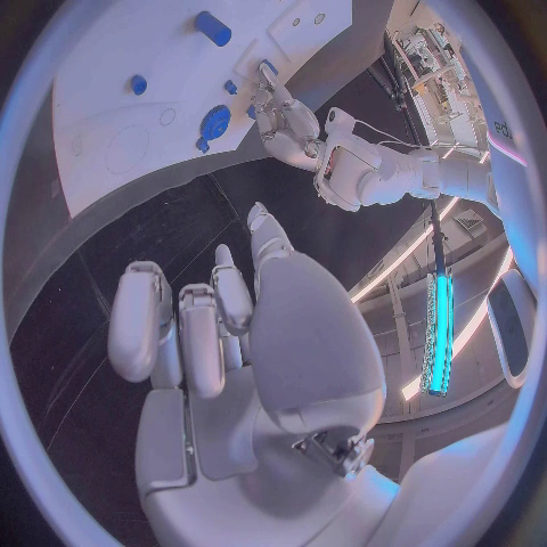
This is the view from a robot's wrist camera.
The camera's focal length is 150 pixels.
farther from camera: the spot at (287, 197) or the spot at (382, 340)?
the spot at (382, 340)

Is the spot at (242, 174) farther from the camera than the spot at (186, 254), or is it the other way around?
the spot at (242, 174)

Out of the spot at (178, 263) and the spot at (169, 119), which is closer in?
the spot at (169, 119)

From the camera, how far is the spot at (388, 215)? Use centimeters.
98.6 centimetres

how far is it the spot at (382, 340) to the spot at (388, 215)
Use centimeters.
206.7 centimetres

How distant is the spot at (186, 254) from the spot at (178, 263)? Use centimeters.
6.1 centimetres

